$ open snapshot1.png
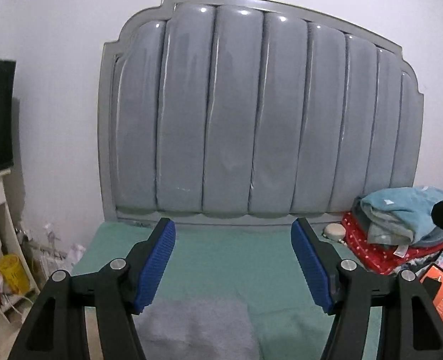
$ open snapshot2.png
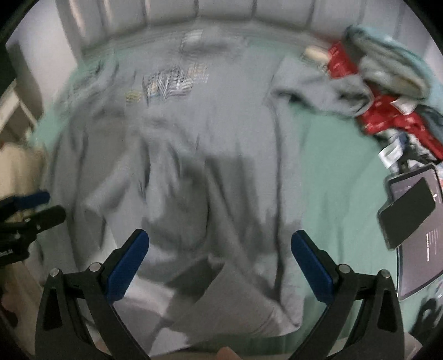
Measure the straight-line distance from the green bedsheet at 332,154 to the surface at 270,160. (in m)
0.114 m
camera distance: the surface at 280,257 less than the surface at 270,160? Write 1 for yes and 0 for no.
1
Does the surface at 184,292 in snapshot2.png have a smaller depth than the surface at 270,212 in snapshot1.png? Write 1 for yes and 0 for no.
1
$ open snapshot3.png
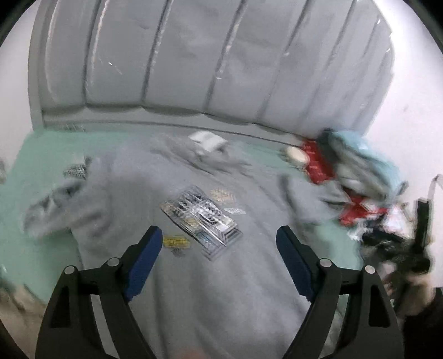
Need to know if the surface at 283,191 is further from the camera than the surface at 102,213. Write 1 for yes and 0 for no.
1
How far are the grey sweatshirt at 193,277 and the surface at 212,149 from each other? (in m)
0.340 m
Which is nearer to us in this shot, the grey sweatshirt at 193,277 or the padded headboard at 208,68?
the grey sweatshirt
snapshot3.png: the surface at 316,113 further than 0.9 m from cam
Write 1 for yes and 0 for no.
0
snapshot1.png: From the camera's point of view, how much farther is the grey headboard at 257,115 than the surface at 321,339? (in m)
0.336 m
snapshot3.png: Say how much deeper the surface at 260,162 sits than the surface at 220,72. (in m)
0.189 m
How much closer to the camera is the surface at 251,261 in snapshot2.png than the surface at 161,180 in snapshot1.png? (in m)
0.569 m
